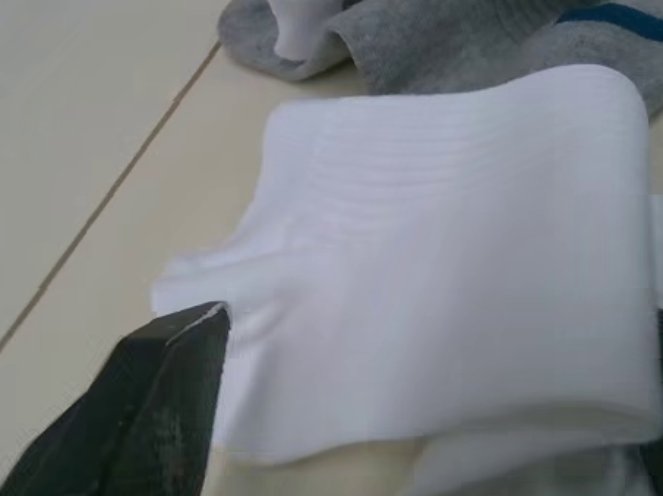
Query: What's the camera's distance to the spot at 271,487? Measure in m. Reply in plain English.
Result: Along the camera's viewing axis, the spot at 271,487 is 0.116 meters out.
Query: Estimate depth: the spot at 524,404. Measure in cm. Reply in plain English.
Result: In camera coordinates, the spot at 524,404 has a depth of 8.3 centimeters.
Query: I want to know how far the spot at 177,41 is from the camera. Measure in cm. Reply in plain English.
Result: Seen from the camera, the spot at 177,41 lies at a depth of 25.7 centimeters.
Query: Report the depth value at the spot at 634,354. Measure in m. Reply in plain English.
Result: The distance between the lens and the spot at 634,354 is 0.078 meters.
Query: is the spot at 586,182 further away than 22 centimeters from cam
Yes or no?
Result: No.
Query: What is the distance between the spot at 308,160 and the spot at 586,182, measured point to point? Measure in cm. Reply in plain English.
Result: A straight line from the spot at 308,160 to the spot at 586,182 would be 8.5 centimeters long.
